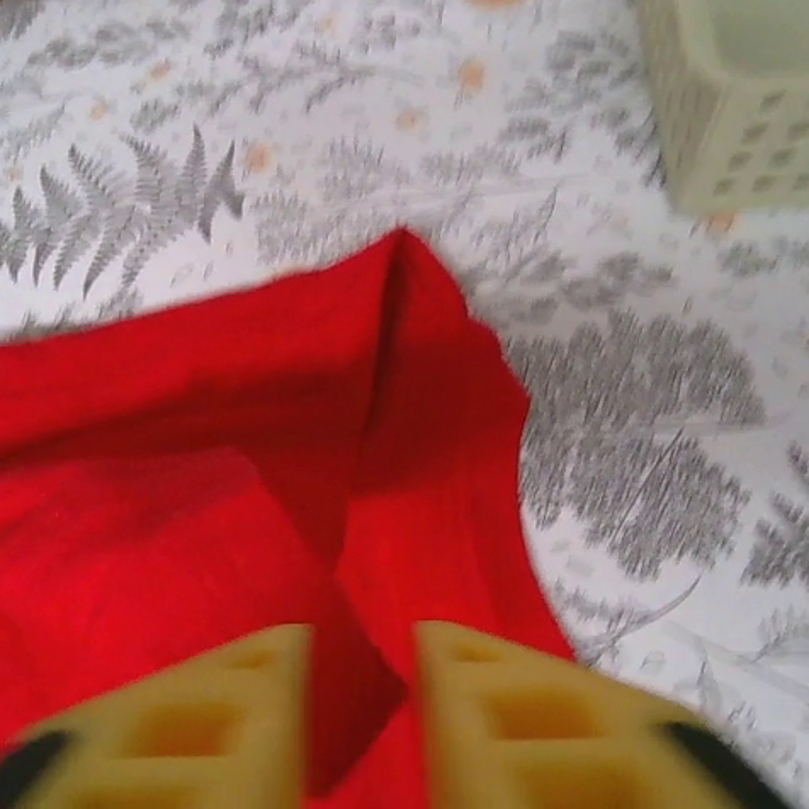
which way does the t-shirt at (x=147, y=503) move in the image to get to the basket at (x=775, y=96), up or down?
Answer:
Up.
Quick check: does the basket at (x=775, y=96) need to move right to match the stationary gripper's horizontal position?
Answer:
No.
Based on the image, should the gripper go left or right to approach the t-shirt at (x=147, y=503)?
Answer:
Left.
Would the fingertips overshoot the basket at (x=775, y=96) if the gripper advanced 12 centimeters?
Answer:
No.
